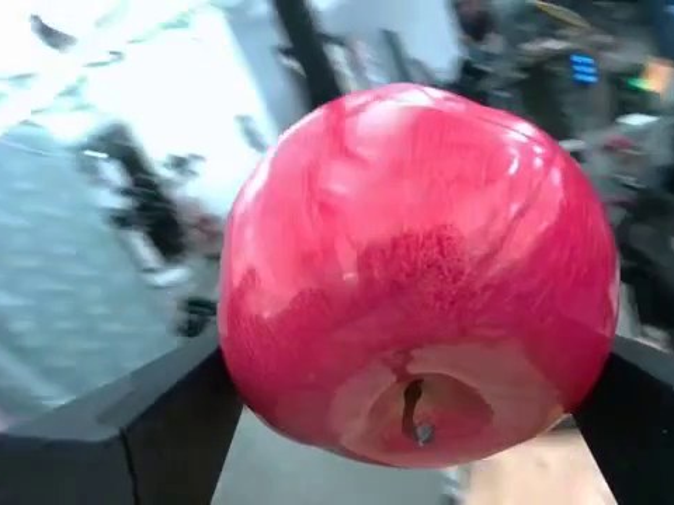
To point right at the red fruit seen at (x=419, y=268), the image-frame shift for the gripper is up.
